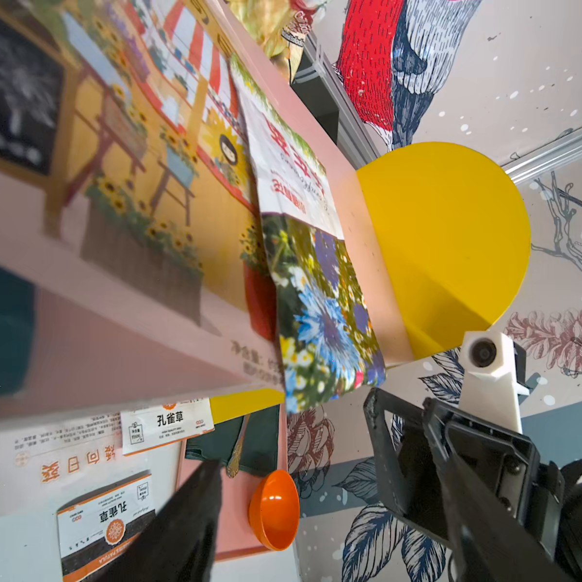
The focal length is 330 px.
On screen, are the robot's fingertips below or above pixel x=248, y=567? above
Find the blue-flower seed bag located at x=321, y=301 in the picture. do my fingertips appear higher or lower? lower
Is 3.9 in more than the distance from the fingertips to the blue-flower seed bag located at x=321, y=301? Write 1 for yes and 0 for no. 1
